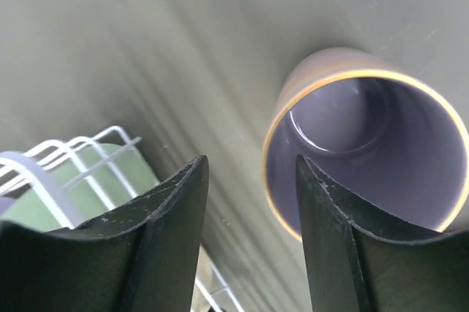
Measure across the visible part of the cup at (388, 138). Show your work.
Actual size ~ 8.0 cm
Endpoints: (263, 146), (468, 134)
Size in pixels = sqrt((468 - 263)**2 + (146 - 134)**2) = 205 px
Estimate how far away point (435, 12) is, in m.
0.215
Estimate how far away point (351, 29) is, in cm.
22.5
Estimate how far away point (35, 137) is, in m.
0.285
